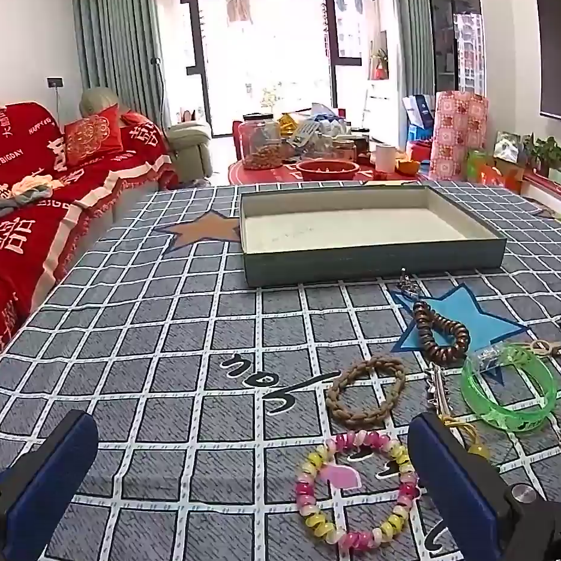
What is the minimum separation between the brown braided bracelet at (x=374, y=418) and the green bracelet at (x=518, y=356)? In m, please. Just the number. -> 0.038
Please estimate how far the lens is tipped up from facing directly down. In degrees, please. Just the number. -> 61
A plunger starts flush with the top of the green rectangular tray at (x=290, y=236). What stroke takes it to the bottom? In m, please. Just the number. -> 0.029
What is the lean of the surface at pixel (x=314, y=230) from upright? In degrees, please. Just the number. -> 88
